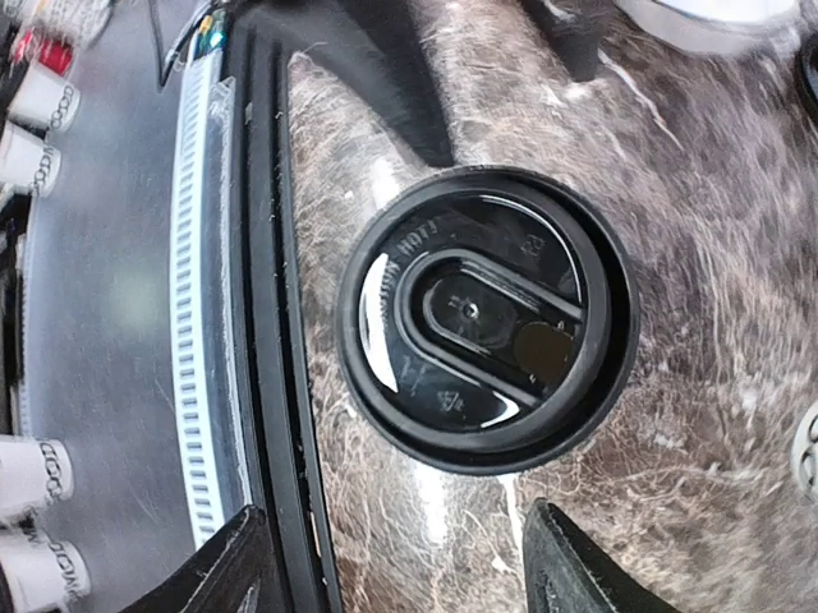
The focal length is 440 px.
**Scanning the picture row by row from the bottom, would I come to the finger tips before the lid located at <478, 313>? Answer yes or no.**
Yes.

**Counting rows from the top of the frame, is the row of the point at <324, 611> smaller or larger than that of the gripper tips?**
Larger.

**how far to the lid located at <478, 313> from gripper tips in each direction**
Right 0.019 m; up 0.040 m; forward 0.033 m.

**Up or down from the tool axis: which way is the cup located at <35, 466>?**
Down.

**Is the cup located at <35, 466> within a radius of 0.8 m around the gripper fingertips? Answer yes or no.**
Yes.

